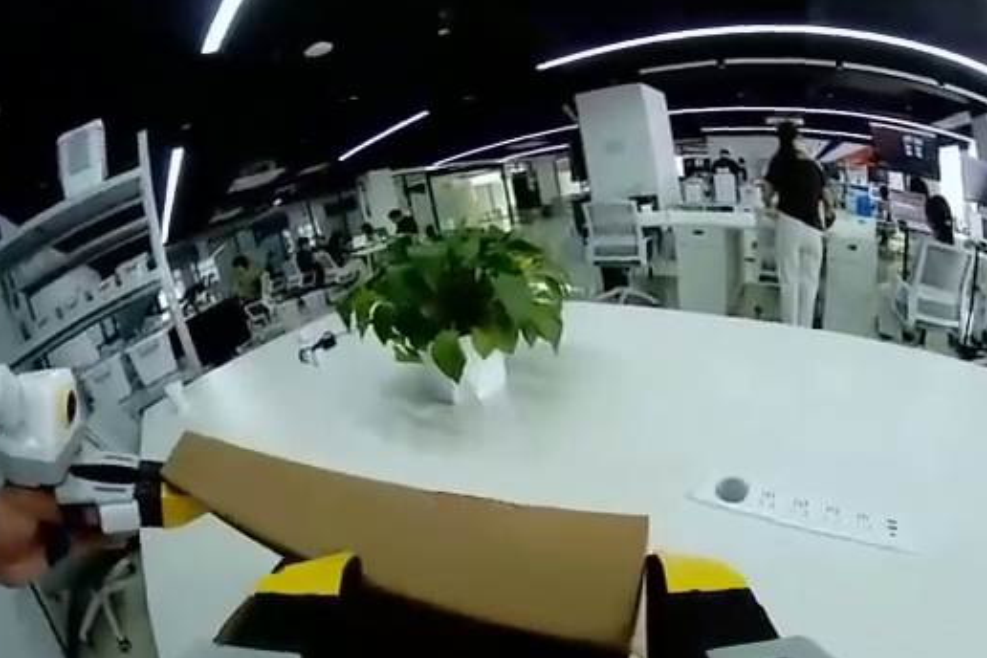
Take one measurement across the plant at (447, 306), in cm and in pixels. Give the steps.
True span ~ 37.1 cm
Opposite edges: (345, 321), (564, 291)
Span in pixels = sqrt((564 - 345)**2 + (321 - 291)**2) = 221 px
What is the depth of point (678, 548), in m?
0.35
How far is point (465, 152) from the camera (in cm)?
578.3
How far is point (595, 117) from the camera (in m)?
4.51
